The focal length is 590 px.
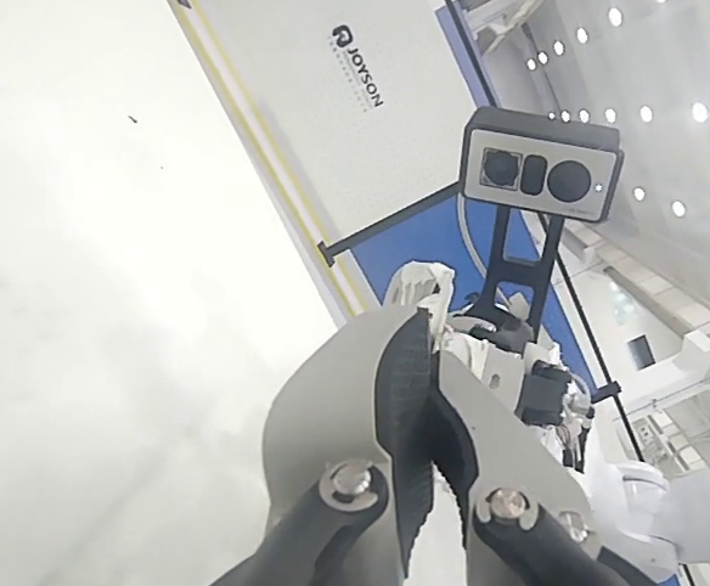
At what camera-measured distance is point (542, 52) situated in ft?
23.183

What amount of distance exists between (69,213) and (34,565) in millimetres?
194

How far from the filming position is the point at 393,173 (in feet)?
10.253

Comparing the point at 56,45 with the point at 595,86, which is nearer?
the point at 56,45

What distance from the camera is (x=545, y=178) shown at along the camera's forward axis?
24.4 centimetres

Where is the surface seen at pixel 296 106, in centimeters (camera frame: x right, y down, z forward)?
(-28.4, -92.4, 308.7)

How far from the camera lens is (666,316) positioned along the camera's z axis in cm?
629.4

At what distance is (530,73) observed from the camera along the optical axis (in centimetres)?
716.2

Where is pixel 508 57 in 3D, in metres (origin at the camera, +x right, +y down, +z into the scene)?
(1.861, -2.860, 7.158)

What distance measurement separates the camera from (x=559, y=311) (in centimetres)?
325.9

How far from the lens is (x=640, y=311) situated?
21.173 feet

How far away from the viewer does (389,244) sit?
3.226 meters

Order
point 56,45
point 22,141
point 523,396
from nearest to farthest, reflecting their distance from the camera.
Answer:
point 523,396 < point 22,141 < point 56,45

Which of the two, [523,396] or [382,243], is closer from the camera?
[523,396]

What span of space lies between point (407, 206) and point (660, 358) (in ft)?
14.974

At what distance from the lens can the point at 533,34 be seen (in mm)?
7070

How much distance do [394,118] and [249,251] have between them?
2630 mm

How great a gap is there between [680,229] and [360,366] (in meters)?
7.407

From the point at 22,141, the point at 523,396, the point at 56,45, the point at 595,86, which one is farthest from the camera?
the point at 595,86

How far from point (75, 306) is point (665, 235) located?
7.489m

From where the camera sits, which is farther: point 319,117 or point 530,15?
point 530,15

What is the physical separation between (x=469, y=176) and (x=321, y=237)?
3024mm

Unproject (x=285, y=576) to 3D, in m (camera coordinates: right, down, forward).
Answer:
(-0.010, 0.038, 0.076)
